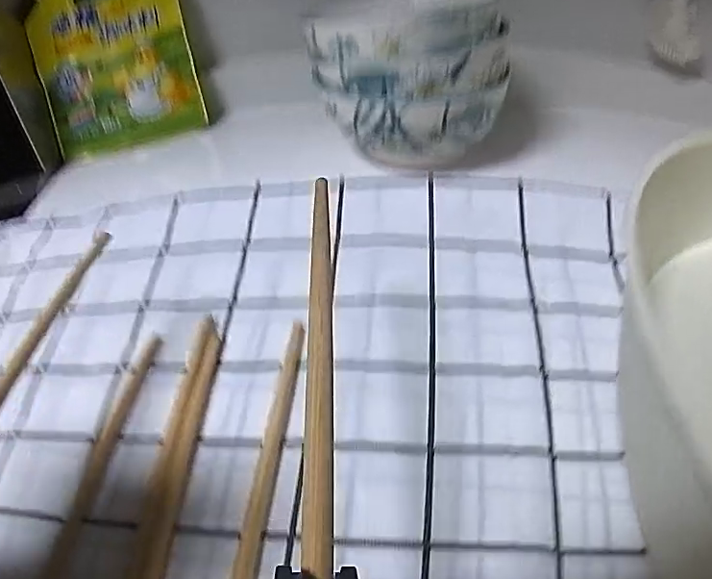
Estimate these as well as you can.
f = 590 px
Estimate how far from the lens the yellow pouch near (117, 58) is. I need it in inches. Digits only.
15.9
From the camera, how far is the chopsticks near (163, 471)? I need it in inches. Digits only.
8.3
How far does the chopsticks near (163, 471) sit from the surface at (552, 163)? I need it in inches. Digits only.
11.5
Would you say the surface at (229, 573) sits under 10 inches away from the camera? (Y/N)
Y
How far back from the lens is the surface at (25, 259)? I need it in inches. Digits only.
12.8
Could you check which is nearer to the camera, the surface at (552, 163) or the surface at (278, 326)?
surface at (278, 326)
